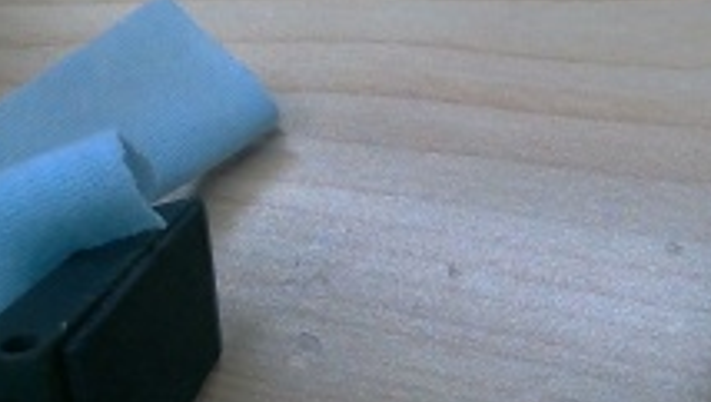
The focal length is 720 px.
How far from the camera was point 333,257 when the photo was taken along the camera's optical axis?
0.358 feet

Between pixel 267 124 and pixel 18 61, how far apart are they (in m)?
0.050

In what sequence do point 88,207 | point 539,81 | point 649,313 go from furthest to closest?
point 539,81, point 649,313, point 88,207

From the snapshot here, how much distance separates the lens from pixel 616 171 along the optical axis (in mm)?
111

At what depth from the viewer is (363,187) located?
11.4 centimetres

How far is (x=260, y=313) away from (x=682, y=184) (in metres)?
0.067

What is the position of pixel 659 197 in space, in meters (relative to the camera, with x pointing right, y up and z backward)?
(0.047, 0.001, -0.108)

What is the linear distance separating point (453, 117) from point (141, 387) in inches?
2.66

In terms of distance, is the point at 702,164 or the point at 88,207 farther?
the point at 702,164

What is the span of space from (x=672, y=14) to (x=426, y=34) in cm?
4.4

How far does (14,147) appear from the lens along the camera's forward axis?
92mm

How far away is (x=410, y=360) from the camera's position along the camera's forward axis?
0.100 meters

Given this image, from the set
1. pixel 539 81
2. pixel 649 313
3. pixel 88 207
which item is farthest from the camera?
pixel 539 81

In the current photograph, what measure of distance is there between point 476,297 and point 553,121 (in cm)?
3.3

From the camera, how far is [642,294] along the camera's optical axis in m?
0.101

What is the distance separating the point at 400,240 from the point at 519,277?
0.019 metres

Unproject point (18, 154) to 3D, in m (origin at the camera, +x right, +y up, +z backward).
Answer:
(-0.040, 0.006, -0.092)

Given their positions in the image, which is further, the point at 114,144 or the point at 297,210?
the point at 297,210

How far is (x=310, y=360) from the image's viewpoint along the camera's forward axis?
102 mm

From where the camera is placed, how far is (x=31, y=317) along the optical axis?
6.4 cm

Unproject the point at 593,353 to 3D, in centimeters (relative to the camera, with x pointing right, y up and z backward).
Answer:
(3.3, -2.1, -9.8)

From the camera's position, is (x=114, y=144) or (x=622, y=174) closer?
(x=114, y=144)

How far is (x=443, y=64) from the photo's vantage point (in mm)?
124
